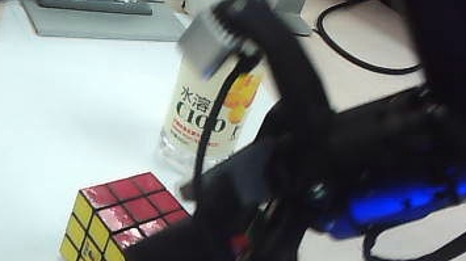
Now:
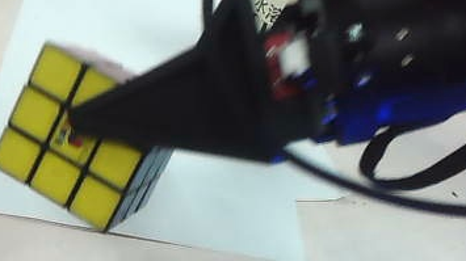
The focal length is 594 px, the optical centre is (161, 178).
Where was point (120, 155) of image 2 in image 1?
moved
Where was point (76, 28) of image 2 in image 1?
[13, 117]
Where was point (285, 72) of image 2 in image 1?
moved
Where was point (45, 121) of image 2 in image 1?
moved
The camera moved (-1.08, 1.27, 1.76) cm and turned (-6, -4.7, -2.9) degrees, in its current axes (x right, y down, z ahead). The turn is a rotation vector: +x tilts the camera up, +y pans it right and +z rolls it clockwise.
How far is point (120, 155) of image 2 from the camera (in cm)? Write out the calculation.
Same point in image 1: it moved, so can't triangulate
Estimated depth: about 23.1 cm
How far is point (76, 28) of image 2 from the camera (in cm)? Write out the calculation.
Same point in image 1: (13, 117)
Lens distortion: small
Corrected for the turn = (13, 117) rotated by (6, 4.7, 2.9) degrees = (67, 49)
Disparity in y = 49 - 28 = 21 px
Pixels from centre = 49 - 178 = -129 px
Depth = (focal length * move down - pixels from centre * move ahead) / disparity = (594 * 1.27 - (-129) * 1.76) / 21 = (754.38 - (-227.04)) / 21 = 981.42 / 21 = 46.7 cm
